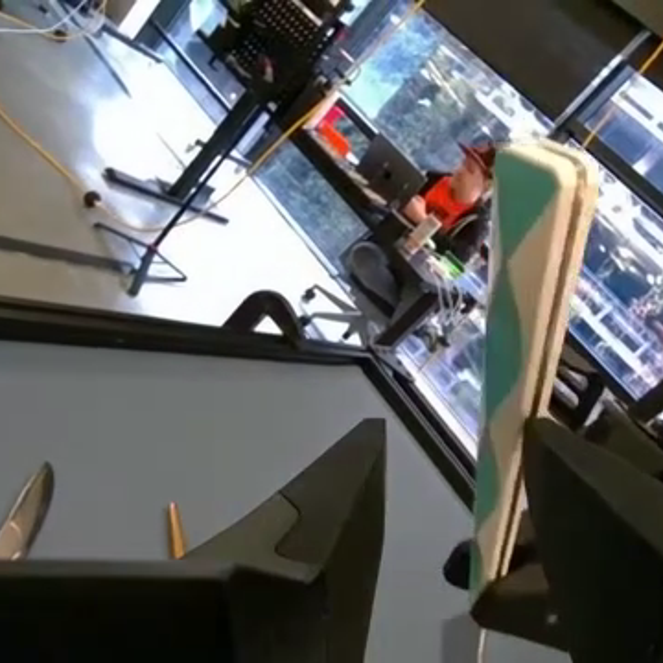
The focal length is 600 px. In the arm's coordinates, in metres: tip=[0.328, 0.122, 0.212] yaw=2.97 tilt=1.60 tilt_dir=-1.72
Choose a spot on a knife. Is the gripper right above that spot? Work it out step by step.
Knife: at (17, 533)
Spot straight below the gripper: (453, 441)
Error right in the picture ≈ -0.053 m
Error up in the picture ≈ 0.131 m, after correcting for the viewing angle (in raw pixels, the point is below the landing spot)
Picture right, in the arm's axes = (cos(yaw), sin(yaw)) = (cos(2.97), sin(2.97)) = (-0.985, 0.171)
Picture up, in the arm's axes = (-sin(yaw), cos(yaw)) = (-0.171, -0.985)
Move = error right × picture right + error up × picture up = -0.053 × (-0.985, 0.171) + 0.131 × (-0.171, -0.985) = (0.030, -0.138) m
Goal = tip + move = (0.328, 0.122) + (0.030, -0.138) = (0.358, -0.016) m
Length of the move = √(0.030² + (-0.138)²) = 0.141 m
Lined up (within 0.02 m)? 0.141 ≥ 0.02, so no
